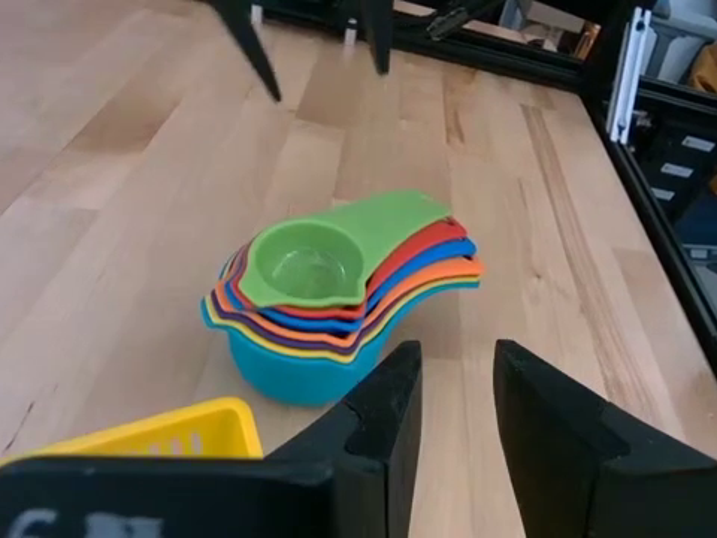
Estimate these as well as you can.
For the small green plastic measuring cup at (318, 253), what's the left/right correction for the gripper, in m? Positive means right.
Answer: -0.055
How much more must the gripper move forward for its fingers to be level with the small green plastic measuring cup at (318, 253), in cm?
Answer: 13.0
